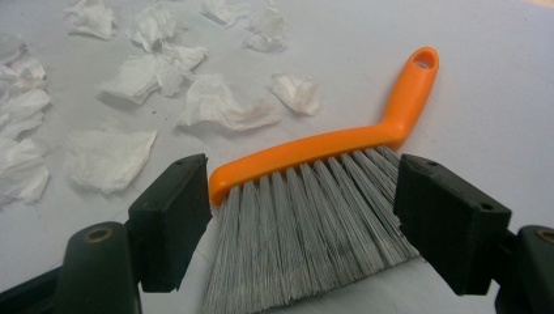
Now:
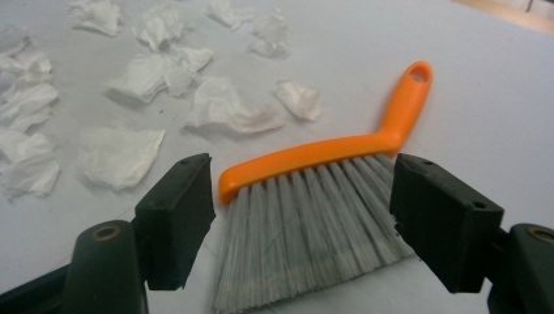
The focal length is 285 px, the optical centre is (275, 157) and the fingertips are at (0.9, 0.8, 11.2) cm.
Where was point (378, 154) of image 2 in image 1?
[380, 146]
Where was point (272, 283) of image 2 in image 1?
[264, 288]
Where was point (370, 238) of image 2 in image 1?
[373, 238]
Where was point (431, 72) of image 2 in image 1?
[437, 58]
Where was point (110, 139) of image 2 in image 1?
[99, 142]
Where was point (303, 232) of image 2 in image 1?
[299, 233]
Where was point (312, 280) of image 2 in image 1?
[308, 284]
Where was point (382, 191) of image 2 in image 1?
[385, 186]
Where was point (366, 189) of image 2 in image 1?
[367, 184]
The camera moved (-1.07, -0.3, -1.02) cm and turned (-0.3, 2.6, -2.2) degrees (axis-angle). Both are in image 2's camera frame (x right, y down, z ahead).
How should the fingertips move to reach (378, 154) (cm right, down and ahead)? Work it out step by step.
Match in image 1: (380, 146)
Lens distortion: small
Corrected for the turn = (380, 146) rotated by (0.3, -2.6, 2.2) degrees = (366, 148)
Shift in x = 366 − 378 = -12 px
Pixels from centre = 366 − 275 = 91 px
Depth = (focal length × move right − pixels from centre × move ahead) ÷ shift = (285 × (-1.07) − 91 × (-1.02)) ÷ (-12) = (-304.95 − (-92.82)) ÷ (-12) = -212.13 ÷ (-12) = 17.7 cm
Right of the camera = (x − centre x) × depth ÷ focal length = (378 − 275) × 17.7 ÷ 285 = 6.4 cm
Down from the camera = (y − centre y) × depth ÷ focal length = (154 − 157) × 17.7 ÷ 285 = -0.2 cm
Offset = (right, down, depth) − fingertips = (6.4, -0.2, 17.7) − (0.9, 0.8, 11.2) = (5.5, -1.0, 6.5) cm
Between the fingers? no
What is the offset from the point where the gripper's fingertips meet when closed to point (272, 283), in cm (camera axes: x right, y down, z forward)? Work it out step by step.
Match in image 1: (264, 288)
Lens distortion: small
Corrected for the turn = (264, 288) rotated by (0.3, -2.6, 2.2) degrees = (246, 286)
Shift in x = 246 − 272 = -26 px
Pixels from centre = 246 − 275 = -29 px
Depth = (focal length × move right − pixels from centre × move ahead) ÷ shift = (285 × (-1.07) − (-29) × (-1.02)) ÷ (-26) = (-304.95 − 29.58) ÷ (-26) = -334.53 ÷ (-26) = 12.9 cm
Right of the camera = (x − centre x) × depth ÷ focal length = (272 − 275) × 12.9 ÷ 285 = -0.1 cm
Down from the camera = (y − centre y) × depth ÷ focal length = (283 − 157) × 12.9 ÷ 285 = 5.7 cm
Offset = (right, down, depth) − fingertips = (-0.1, 5.7, 12.9) − (0.9, 0.8, 11.2) = (-1.0, 4.9, 1.7) cm
Between the fingers? no
